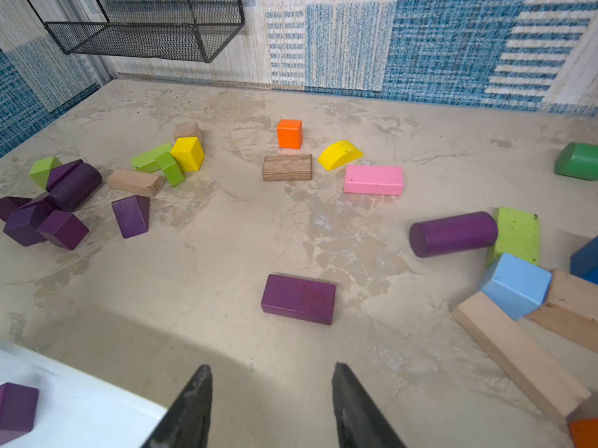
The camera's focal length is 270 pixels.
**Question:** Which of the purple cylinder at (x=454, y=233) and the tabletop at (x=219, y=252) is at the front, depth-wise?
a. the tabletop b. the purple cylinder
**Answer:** b.

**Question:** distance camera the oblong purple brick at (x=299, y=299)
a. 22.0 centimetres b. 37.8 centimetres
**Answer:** a.

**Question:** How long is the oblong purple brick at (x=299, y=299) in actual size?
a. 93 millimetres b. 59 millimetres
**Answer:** b.

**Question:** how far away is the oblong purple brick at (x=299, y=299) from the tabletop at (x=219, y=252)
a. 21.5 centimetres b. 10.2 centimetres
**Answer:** b.

